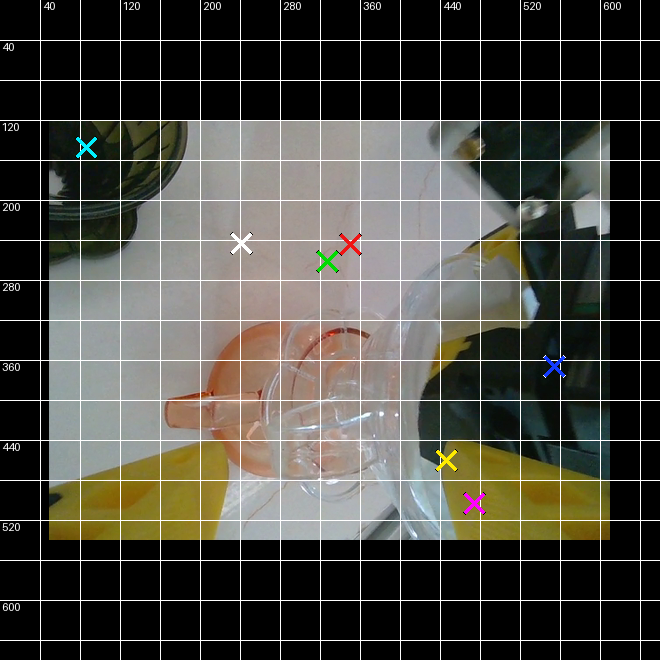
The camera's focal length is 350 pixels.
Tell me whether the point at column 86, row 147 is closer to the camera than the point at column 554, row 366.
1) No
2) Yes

1

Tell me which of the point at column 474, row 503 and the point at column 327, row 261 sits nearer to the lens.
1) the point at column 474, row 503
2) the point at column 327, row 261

1

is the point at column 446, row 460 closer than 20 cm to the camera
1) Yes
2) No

1

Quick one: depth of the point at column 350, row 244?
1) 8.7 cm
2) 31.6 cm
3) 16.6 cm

2

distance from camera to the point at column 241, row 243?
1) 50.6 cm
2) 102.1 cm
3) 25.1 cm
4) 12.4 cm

3

